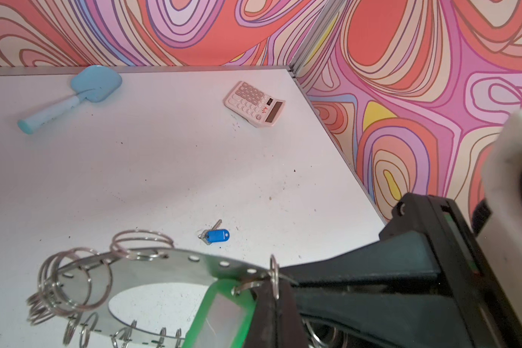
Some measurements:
How long is the calculator from one end to the other?
Answer: about 14.8 cm
How far is the green-tagged key seen at x=223, y=319 located from the calculator seen at x=258, y=107?
Answer: about 62.7 cm
The green-tagged key or the calculator: which one is nearer the camera?
Answer: the green-tagged key
